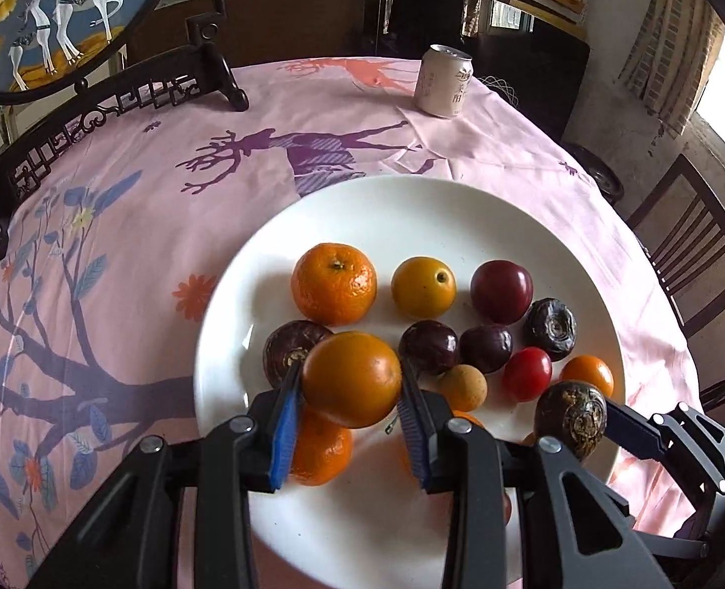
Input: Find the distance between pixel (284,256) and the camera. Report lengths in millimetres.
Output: approximately 173 mm
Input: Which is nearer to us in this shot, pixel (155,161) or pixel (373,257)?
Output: pixel (373,257)
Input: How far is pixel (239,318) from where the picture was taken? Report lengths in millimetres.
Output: approximately 150 mm
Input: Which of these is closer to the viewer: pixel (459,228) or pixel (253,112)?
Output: pixel (459,228)
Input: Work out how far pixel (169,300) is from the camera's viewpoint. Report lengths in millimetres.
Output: approximately 168 mm
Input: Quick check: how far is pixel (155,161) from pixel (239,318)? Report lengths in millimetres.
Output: approximately 228 mm
